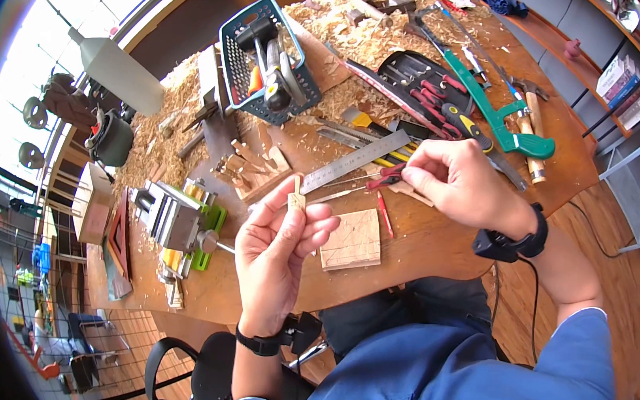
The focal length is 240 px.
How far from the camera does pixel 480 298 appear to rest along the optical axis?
0.431 m

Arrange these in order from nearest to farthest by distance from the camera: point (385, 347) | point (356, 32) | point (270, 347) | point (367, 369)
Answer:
point (270, 347), point (367, 369), point (385, 347), point (356, 32)

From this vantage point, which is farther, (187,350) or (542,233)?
(187,350)

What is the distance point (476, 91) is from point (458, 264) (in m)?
0.311

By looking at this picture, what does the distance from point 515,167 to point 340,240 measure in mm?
340

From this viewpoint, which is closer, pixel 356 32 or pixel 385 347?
pixel 385 347

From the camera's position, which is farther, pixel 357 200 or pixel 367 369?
pixel 357 200

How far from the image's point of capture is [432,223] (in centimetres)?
34.3

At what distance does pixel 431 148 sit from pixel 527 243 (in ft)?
0.487

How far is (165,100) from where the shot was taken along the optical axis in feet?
1.893

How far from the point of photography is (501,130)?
0.318 metres

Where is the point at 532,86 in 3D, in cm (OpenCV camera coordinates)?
(45.2, -25.4, 32.9)

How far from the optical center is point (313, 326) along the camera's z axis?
0.269 meters

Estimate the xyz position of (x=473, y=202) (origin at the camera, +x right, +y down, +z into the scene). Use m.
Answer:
(0.142, 0.002, 0.195)

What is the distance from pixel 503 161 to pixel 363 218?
0.850 feet

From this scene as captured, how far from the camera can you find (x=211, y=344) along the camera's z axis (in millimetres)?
591

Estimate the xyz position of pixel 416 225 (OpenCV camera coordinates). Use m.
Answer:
(0.146, 0.039, 0.350)

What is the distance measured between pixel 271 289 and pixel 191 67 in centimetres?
70.7

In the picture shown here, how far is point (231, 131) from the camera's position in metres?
0.446

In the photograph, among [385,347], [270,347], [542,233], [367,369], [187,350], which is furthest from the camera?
[187,350]

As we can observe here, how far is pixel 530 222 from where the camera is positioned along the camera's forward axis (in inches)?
6.86

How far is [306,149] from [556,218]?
133.2cm

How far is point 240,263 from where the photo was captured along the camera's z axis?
22.8cm
